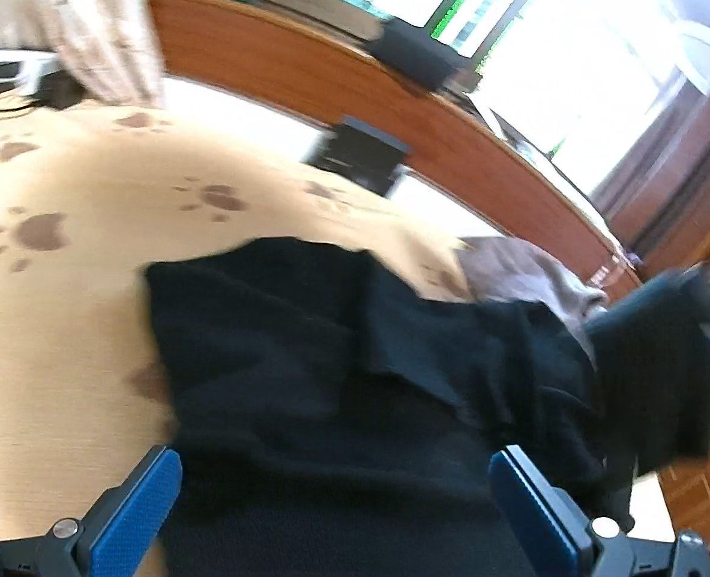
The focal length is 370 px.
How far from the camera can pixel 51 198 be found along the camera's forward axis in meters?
0.195

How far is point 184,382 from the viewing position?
5.36 inches

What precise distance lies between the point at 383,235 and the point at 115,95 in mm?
361

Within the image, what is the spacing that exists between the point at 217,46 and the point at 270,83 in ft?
0.271

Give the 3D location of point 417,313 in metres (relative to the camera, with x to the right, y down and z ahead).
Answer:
(0.047, 0.018, 0.273)

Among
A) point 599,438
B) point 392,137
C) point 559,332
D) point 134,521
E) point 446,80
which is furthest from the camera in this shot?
point 392,137

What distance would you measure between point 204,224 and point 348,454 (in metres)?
0.197

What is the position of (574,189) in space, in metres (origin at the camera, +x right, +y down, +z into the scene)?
(0.397, -0.192, 0.570)

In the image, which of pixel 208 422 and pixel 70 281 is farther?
pixel 70 281

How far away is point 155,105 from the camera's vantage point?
0.364 m

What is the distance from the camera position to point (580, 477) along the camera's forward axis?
8.66 inches

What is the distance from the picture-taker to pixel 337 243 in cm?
33.6

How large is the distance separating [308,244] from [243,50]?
0.276 meters

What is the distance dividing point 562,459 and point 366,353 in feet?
0.589

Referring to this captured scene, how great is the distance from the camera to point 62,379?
12.5 centimetres

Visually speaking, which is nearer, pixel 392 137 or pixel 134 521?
pixel 134 521

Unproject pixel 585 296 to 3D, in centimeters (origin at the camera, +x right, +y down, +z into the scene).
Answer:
(27.7, 0.0, 38.3)

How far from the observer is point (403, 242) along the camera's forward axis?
1.367 feet

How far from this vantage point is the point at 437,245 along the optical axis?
0.469m

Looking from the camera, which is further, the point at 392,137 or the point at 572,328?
the point at 392,137

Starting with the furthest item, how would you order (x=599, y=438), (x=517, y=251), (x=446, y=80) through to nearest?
(x=517, y=251) → (x=446, y=80) → (x=599, y=438)

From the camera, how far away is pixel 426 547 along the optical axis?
0.463 ft

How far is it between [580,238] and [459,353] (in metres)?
0.453
